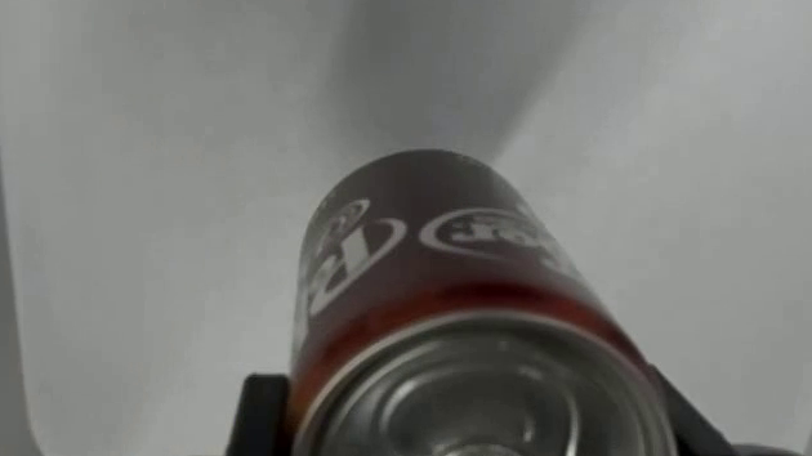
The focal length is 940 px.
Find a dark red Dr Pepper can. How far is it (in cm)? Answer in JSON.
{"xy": [481, 455], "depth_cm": 13.5}
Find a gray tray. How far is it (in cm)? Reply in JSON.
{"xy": [739, 52], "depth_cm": 25.5}
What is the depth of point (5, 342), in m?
0.325
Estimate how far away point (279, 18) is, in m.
0.267
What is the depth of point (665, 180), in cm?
27.4
